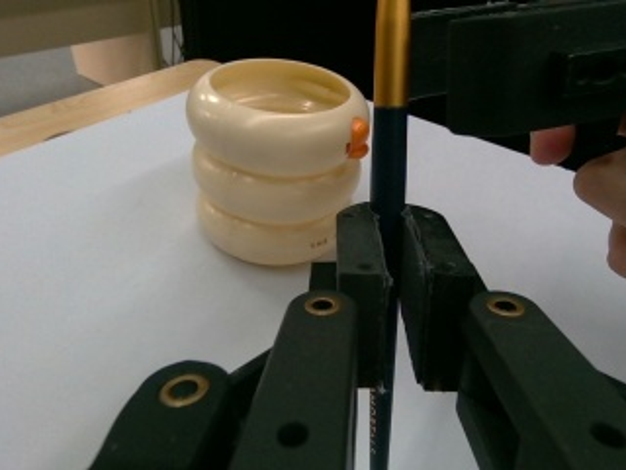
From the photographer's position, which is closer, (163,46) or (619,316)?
(619,316)

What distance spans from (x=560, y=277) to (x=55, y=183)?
0.36m

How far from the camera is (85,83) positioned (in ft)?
6.57

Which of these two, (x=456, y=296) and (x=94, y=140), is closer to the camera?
(x=456, y=296)

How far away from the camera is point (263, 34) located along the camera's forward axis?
1235 mm

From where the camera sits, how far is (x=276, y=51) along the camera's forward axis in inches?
48.60

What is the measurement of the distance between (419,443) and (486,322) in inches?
6.00

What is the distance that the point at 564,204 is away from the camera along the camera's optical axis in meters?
0.35

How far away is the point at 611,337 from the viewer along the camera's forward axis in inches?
9.66

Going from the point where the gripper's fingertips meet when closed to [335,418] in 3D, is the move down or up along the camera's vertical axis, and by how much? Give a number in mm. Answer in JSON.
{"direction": "down", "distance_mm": 20}

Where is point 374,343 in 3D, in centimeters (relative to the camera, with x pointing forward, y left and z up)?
(7.7, -1.1, -2.0)

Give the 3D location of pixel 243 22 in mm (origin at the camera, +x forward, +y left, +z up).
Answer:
(1264, 202, 625)

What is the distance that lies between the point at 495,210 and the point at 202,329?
243 mm

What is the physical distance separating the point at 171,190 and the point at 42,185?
87mm

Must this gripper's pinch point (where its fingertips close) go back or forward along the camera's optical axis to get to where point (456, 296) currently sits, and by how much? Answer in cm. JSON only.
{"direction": "back", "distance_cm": 3.8}

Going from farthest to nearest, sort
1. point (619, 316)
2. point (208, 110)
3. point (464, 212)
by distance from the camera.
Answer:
point (464, 212) → point (619, 316) → point (208, 110)

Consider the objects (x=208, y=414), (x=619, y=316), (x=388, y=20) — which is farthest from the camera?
(x=619, y=316)

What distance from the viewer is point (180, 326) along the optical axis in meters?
0.23

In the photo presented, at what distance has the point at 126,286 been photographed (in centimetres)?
24.8

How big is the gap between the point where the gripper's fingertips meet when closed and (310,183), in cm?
12.4

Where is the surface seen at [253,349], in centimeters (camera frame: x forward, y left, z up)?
(22.3, 3.0, -5.9)

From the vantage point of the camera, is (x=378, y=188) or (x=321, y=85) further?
(x=321, y=85)

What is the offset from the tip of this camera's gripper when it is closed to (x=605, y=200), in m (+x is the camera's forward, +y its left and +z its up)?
(0.038, -0.090, 0.015)

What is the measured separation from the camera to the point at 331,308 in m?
0.07

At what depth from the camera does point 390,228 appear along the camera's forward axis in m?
0.09

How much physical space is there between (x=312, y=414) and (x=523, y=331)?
0.112 ft
